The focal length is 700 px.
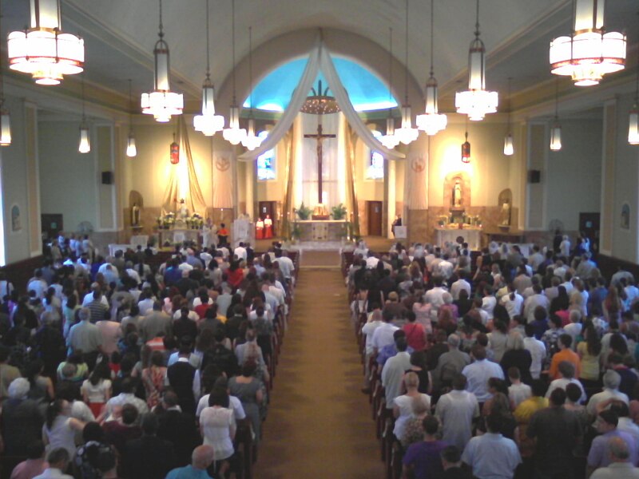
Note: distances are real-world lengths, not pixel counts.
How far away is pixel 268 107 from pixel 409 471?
2526cm

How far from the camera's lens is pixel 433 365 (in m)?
7.96

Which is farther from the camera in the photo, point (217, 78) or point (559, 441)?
point (217, 78)

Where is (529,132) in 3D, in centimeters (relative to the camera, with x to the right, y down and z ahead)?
(719, -364, 2392)

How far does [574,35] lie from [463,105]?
10.1 ft

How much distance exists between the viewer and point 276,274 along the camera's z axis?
532 inches

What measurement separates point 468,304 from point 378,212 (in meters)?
19.9

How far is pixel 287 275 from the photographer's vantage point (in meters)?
15.7

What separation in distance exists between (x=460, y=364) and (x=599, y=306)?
453 cm

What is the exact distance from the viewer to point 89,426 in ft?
17.5

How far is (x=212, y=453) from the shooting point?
5160 mm

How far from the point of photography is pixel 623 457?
5.06 m

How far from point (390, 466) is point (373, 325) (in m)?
2.60

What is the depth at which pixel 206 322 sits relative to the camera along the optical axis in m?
8.99

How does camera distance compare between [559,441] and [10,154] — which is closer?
[559,441]

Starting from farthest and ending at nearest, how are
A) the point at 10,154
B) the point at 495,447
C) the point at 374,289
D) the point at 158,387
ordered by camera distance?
1. the point at 10,154
2. the point at 374,289
3. the point at 158,387
4. the point at 495,447

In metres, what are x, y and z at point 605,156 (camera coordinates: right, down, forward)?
(7.24, -2.09, 17.70)

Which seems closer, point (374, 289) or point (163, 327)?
point (163, 327)

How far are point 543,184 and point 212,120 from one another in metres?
14.5

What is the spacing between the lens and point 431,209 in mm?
25219

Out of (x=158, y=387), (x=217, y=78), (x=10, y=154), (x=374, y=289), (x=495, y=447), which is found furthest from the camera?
(x=217, y=78)

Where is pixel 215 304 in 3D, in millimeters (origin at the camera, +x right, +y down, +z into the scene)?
(-1387, 866, 9312)

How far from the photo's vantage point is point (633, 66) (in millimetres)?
15438
